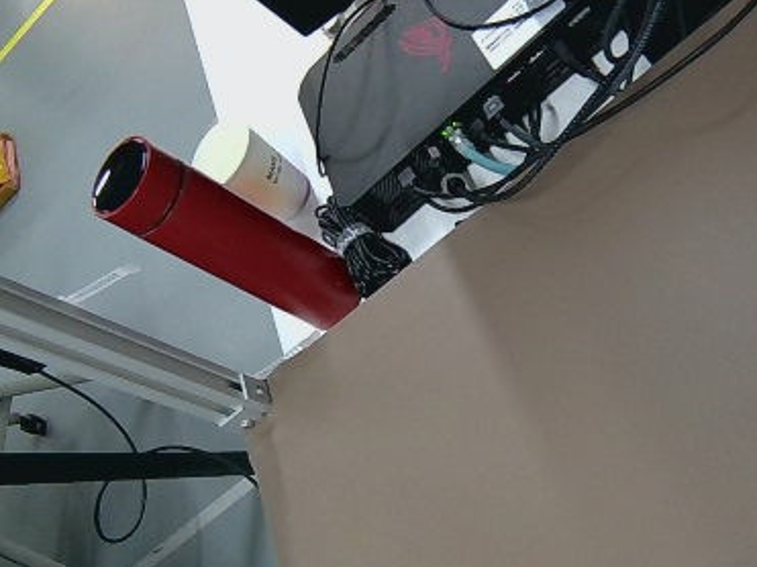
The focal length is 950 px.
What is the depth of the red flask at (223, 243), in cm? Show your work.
True size ≈ 6.0 cm
Edge pixels: (207, 271), (247, 203)
Apparent size = √((247 − 207)² + (271 − 203)²) = 79 px
Depth = focal length × true size ÷ apparent size = 950 × 6.0 ÷ 79 = 72.2 cm
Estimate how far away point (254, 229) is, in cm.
71.6
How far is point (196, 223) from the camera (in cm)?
67.7
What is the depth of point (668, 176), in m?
0.577
